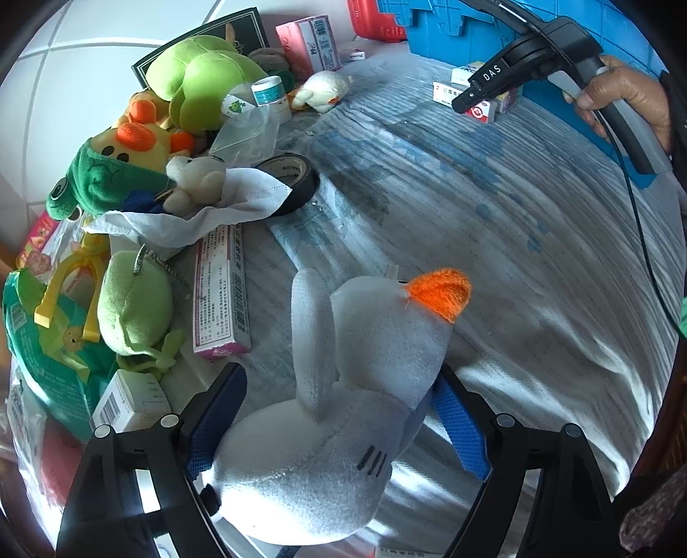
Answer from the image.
How far is it from the surface at (452, 193) over to the surface at (241, 383)? Roughly is fine.
0.17 m
The surface at (241, 383) is how far from the camera? Roughly is fine.
0.10 m
Of the two, the surface at (550, 332) and the surface at (343, 237), which is closest to the camera?
The surface at (550, 332)
